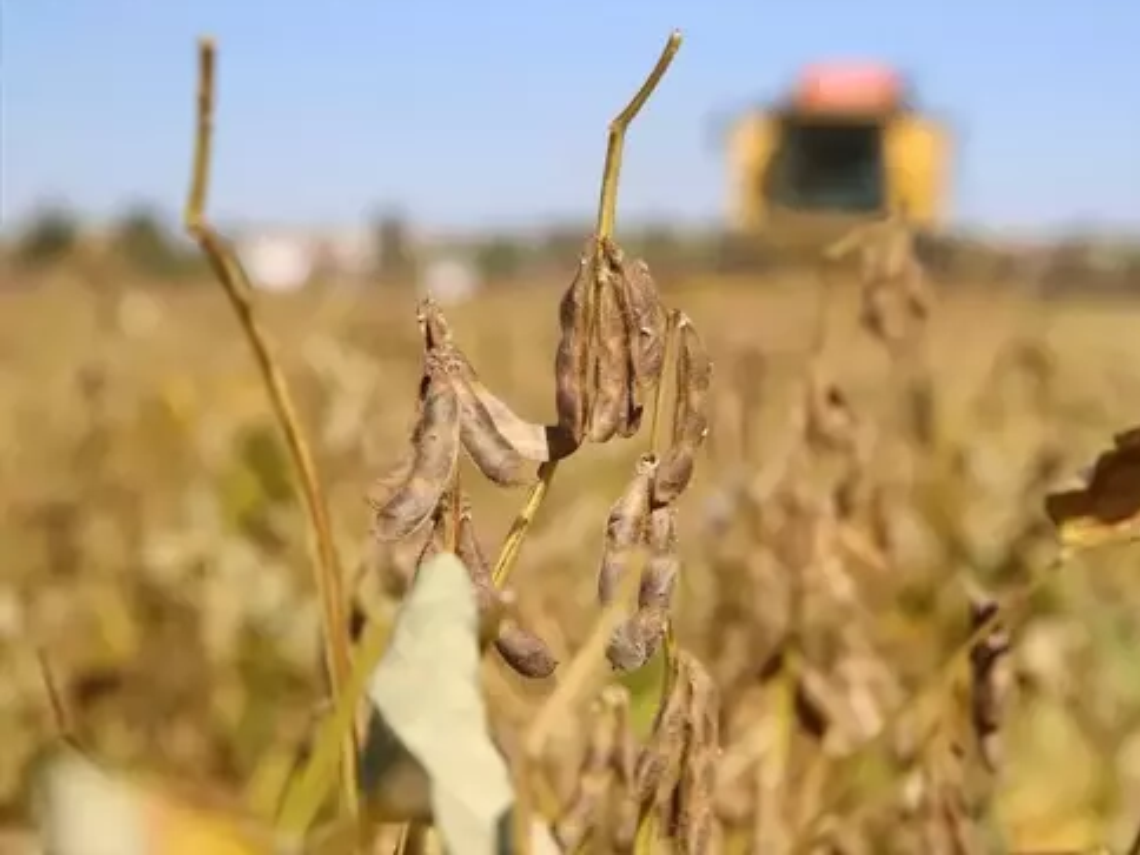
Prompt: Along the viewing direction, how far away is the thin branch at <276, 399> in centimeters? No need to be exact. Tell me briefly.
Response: Somewhere near 59 cm.

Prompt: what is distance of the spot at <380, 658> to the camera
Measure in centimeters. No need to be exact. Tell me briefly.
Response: That's 54 cm.

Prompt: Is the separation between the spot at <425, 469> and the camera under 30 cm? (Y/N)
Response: N.

